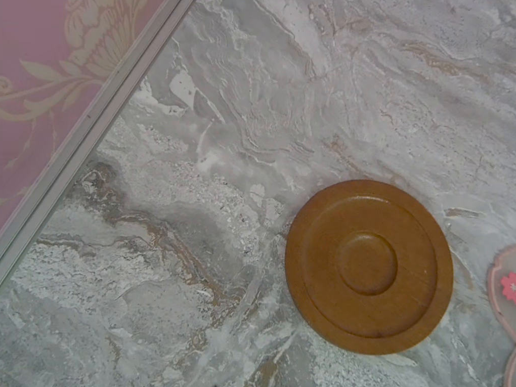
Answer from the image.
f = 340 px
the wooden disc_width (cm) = 10.9
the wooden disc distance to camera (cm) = 23.4
